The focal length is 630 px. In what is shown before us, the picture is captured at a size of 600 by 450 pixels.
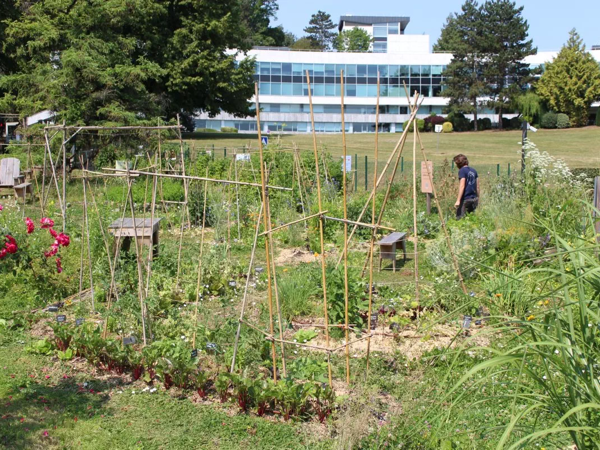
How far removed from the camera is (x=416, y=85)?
51.8 metres

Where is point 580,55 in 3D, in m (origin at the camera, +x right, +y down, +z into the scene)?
(19.75, -11.96, 44.51)

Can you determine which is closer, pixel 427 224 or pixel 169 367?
pixel 169 367

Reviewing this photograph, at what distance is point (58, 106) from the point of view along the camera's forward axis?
18087 millimetres

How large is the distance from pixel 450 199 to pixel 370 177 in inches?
312

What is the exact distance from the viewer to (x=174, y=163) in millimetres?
14988

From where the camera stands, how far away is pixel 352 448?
357 cm

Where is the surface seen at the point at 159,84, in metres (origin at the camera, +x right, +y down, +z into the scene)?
(-6.70, -6.72, 30.12)

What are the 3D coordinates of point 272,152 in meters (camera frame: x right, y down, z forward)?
(-0.57, -1.49, 12.95)

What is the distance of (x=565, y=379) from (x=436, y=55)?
5159 centimetres

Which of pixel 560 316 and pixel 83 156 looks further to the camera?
pixel 83 156

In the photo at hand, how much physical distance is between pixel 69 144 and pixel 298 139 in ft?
57.0

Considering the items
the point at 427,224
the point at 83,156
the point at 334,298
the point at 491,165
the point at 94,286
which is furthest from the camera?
the point at 491,165

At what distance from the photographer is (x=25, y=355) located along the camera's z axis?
537cm

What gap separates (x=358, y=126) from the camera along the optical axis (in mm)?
53243

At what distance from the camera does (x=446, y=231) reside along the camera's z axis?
20.5 feet

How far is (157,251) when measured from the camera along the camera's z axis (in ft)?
27.3

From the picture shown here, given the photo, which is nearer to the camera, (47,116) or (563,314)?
(563,314)

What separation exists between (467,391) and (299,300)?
12.6 ft

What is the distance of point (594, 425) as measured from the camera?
8.13ft

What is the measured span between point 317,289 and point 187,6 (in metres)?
26.1

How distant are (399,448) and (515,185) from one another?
8142 millimetres

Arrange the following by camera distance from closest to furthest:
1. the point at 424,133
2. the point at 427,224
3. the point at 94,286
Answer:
the point at 94,286, the point at 427,224, the point at 424,133
